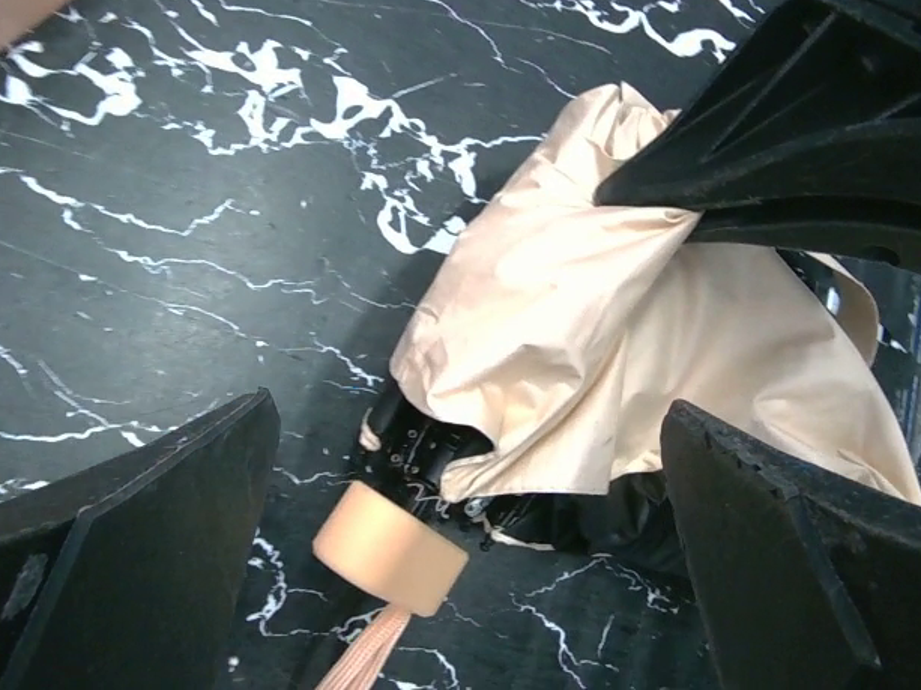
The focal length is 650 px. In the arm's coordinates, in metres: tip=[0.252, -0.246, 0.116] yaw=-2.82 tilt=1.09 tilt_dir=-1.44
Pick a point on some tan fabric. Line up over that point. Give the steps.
Tan fabric: at (585, 320)
Going straight down, the gripper lands at: (435, 417)
Gap right in the image ~ 0.037 m
Gap up in the image ~ 0.026 m
Image right, in the arm's axes = (cos(yaw), sin(yaw)) = (cos(-2.82), sin(-2.82)) = (-0.949, -0.316)
Image up, in the arm's axes = (-sin(yaw), cos(yaw)) = (0.316, -0.949)
Move = gap right * image right + gap up * image up = 0.037 * (-0.949, -0.316) + 0.026 * (0.316, -0.949) = (-0.027, -0.036) m
Target = tip + move = (0.252, -0.246) + (-0.027, -0.036) = (0.225, -0.282) m
Length of the move = sqrt((-0.027)**2 + (-0.036)**2) = 0.045 m
Lined up before moving (within 0.02 m)? 0.045 >= 0.02, so no
